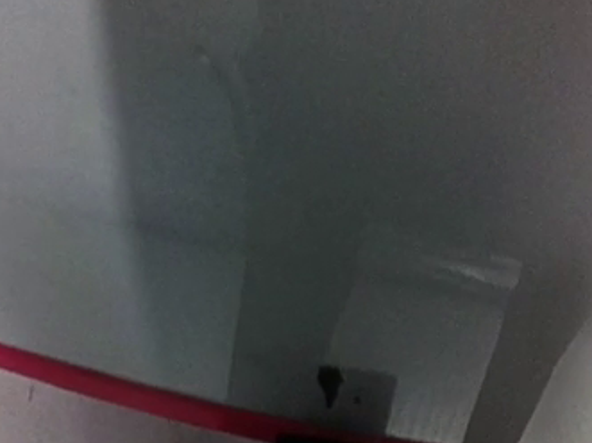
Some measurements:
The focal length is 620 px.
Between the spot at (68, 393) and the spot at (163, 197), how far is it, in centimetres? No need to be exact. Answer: The direct distance between the spot at (163, 197) and the spot at (68, 393) works out to 5 cm.
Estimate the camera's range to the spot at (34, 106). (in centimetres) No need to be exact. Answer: From the viewpoint of this photo, the spot at (34, 106) is 8 cm away.
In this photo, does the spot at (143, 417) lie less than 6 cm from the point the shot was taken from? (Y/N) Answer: N
